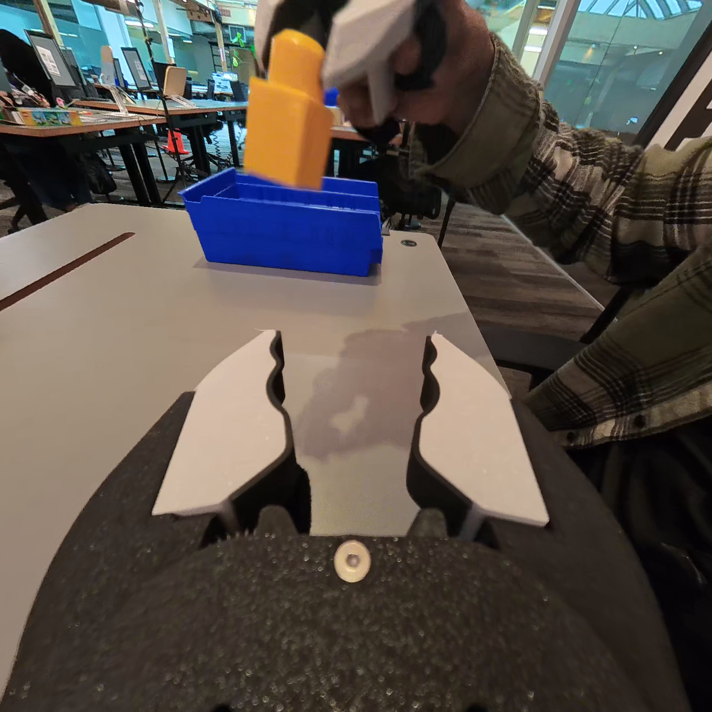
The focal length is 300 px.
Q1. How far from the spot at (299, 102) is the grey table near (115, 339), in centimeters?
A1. 32.2 cm

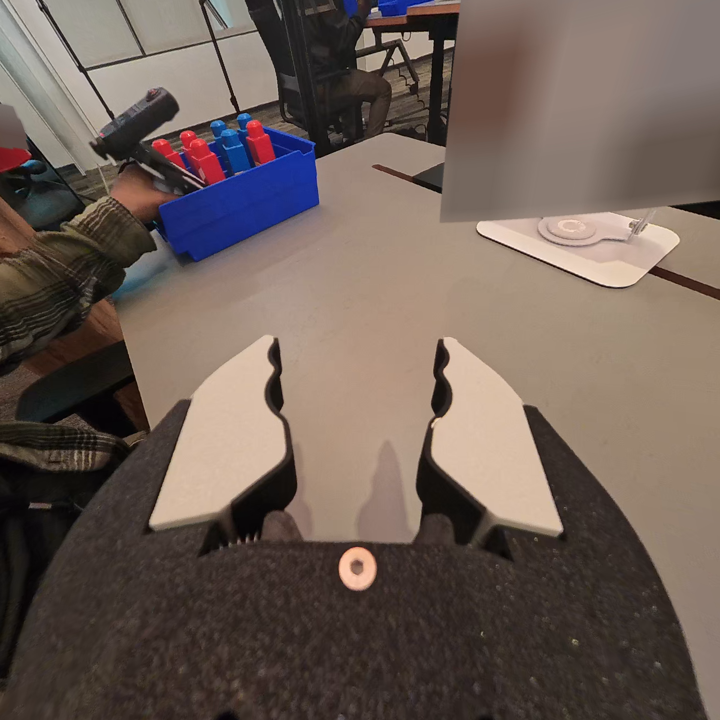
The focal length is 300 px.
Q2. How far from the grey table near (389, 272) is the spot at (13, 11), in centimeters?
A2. 492.7 cm

